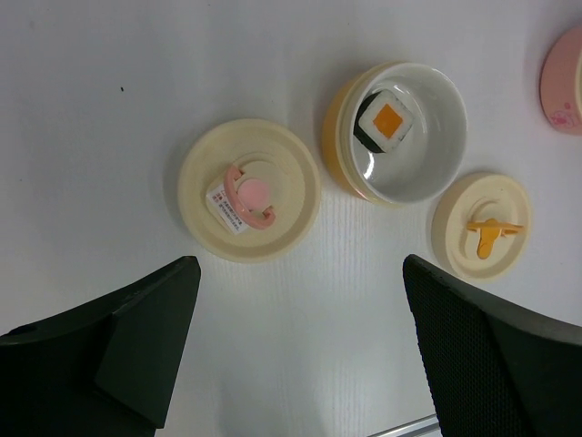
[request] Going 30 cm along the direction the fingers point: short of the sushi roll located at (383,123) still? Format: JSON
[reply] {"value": false}
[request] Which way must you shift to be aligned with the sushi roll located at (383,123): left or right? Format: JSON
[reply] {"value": "right"}
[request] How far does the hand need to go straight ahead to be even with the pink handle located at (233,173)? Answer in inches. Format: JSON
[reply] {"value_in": 4.6}
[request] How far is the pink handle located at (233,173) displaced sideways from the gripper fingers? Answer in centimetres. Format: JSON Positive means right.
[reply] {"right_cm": -4.9}
